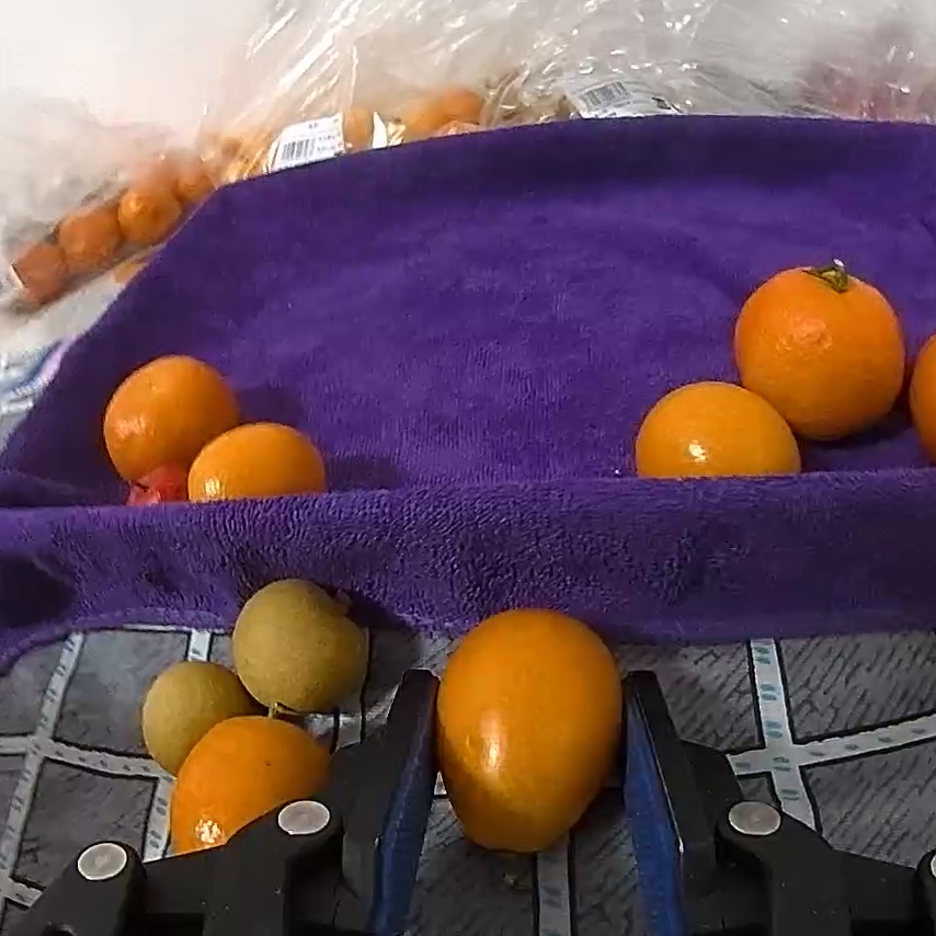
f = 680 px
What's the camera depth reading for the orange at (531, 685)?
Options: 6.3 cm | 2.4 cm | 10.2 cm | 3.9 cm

10.2 cm

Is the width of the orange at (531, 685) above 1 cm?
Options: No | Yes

Yes

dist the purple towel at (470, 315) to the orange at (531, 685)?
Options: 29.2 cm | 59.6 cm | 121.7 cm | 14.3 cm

14.3 cm

